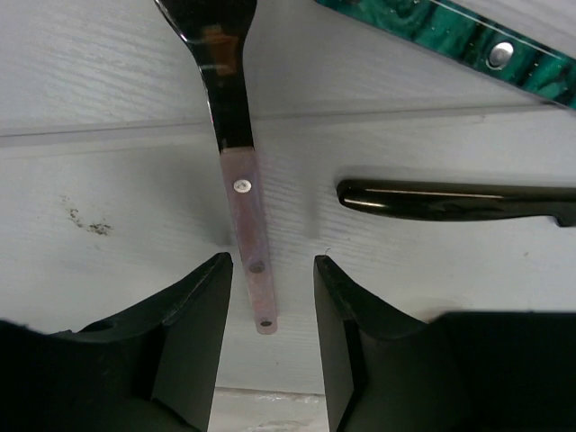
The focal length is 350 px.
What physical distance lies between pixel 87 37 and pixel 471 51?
10.6 centimetres

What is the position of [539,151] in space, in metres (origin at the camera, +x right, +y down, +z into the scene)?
(0.096, -0.026, 0.131)

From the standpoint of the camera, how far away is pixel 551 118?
12.2 centimetres

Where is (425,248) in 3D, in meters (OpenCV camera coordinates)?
(0.065, 0.013, 0.163)

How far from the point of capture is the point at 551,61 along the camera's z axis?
0.101 metres

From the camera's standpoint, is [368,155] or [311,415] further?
[311,415]

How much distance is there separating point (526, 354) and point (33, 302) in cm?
19.7

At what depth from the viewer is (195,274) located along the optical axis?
0.375 ft

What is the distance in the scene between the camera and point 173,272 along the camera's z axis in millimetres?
160

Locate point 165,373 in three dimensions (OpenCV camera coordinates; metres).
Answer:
(-0.024, 0.031, 0.071)

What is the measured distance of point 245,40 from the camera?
98 mm

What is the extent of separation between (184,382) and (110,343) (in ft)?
0.138

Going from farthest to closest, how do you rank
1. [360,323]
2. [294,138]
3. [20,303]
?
[20,303]
[294,138]
[360,323]

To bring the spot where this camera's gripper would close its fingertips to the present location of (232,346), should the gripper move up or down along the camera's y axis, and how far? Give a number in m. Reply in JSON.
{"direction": "down", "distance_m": 0.057}

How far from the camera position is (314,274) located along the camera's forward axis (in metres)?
0.151

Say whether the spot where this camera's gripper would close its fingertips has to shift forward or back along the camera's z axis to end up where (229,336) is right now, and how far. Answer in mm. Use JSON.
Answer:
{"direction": "forward", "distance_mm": 50}

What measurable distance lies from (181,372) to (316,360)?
0.162m

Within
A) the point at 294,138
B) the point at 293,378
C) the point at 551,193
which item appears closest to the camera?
the point at 294,138

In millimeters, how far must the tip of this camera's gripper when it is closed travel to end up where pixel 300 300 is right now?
42

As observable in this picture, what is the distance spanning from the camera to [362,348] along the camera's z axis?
0.061 m

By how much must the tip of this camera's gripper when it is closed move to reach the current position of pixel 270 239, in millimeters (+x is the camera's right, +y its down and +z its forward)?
(-1, -9, 1)

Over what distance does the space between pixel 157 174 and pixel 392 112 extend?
83 mm

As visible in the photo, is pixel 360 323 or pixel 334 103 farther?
pixel 334 103

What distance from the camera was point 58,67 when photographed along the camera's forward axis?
0.099 metres

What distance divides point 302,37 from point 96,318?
16.4cm

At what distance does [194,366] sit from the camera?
0.094 metres
